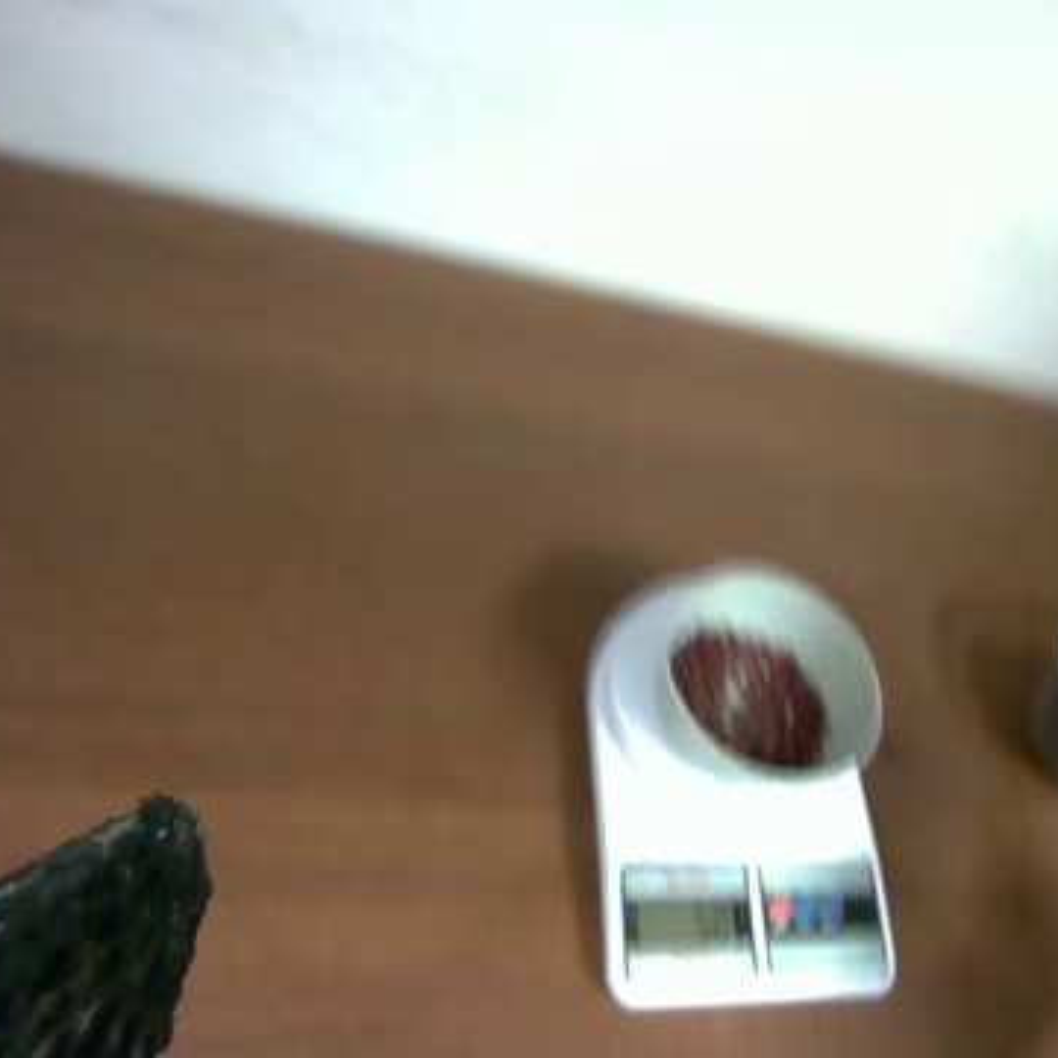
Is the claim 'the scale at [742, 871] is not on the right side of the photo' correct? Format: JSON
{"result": "no"}
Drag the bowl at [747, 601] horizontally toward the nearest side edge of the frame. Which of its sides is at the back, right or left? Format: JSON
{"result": "left"}
